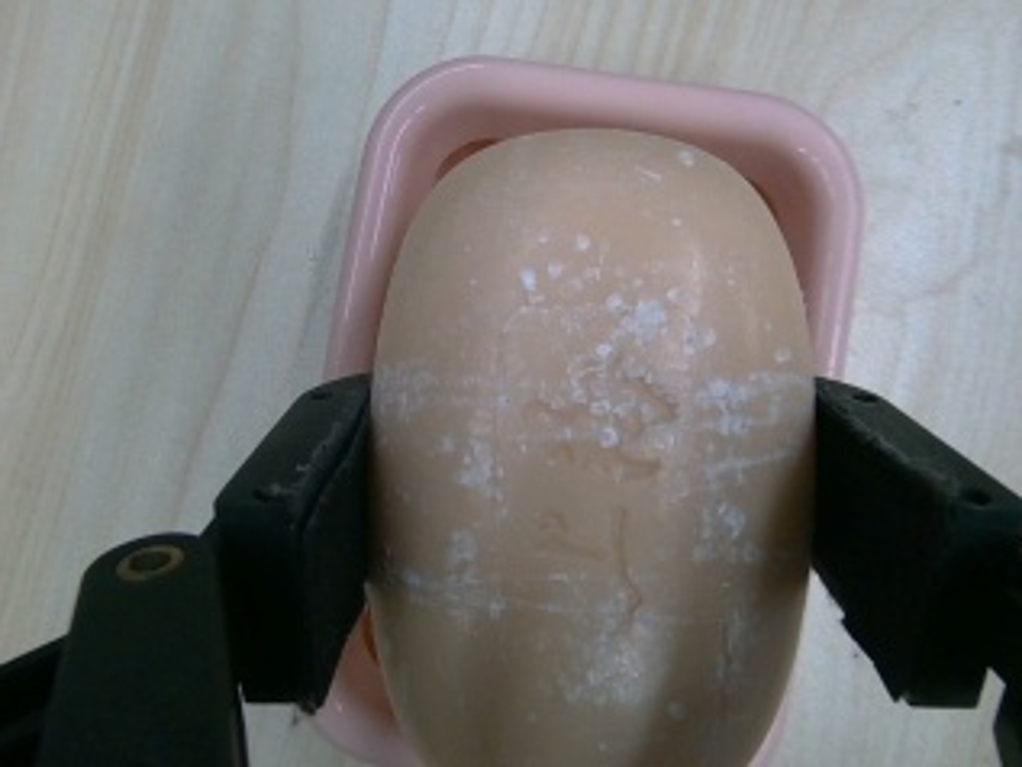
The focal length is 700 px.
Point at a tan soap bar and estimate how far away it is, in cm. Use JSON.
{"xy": [591, 414], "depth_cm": 7.4}
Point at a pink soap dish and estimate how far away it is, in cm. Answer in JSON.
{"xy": [478, 101], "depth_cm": 12.2}
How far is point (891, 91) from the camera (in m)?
0.147
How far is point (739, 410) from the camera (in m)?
0.076
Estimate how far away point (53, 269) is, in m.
0.158
